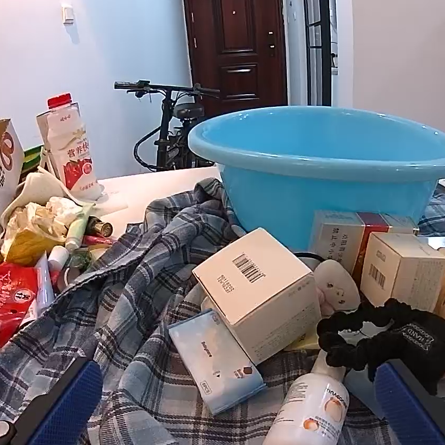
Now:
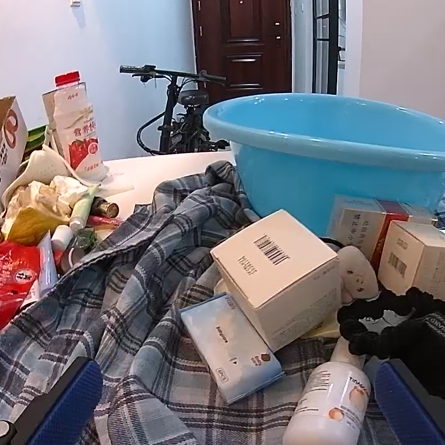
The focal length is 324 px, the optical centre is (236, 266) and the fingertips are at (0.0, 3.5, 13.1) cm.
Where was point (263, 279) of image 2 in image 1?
[240, 297]
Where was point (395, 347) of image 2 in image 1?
[372, 358]
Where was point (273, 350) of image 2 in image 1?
[256, 363]
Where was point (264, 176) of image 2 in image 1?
[249, 194]
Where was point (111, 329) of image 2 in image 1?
[103, 345]
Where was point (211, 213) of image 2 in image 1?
[199, 231]
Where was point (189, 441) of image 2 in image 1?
out of view
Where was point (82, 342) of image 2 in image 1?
[75, 358]
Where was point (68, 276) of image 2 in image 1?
[62, 296]
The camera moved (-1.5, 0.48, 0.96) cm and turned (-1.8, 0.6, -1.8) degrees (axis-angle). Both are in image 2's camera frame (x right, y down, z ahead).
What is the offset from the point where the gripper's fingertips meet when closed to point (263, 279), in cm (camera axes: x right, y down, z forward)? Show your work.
Match in image 1: (240, 297)
Lens distortion: small
Corrected for the turn = (240, 297) rotated by (1.8, -0.6, 1.8) degrees = (236, 287)
Disparity in x = 236 - 263 = -27 px
Pixels from centre = 236 - 236 = 0 px
Depth = (focal length × move right - pixels from centre × move ahead) / disparity = (324 × (-1.5) - 0 × 0.96) / (-27) = (-486 - 0) / (-27) = -486 / (-27) = 18.0 cm
Right of the camera = (x - centre x) × depth / focal length = (263 - 236) × 18.0 / 324 = 1.5 cm
Down from the camera = (y - centre y) × depth / focal length = (279 - 266) × 18.0 / 324 = 0.7 cm
From the fingertips = (right, down, depth) - fingertips = (1.5, 0.7, 18.0) - (0.0, 3.5, 13.1) = (1.5, -2.8, 4.9) cm
Between the fingers? no
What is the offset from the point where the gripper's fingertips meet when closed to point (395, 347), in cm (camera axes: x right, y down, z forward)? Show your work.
Match in image 1: (372, 358)
Lens distortion: too large to triangulate
Depth by eye ≈ 16.0 cm
Right of the camera ≈ 8.8 cm
Down from the camera ≈ 4.5 cm
From the fingertips = (right, down, depth) - fingertips = (8.8, 4.5, 16.0) - (0.0, 3.5, 13.1) = (8.8, 1.0, 2.9) cm
Between the fingers? no
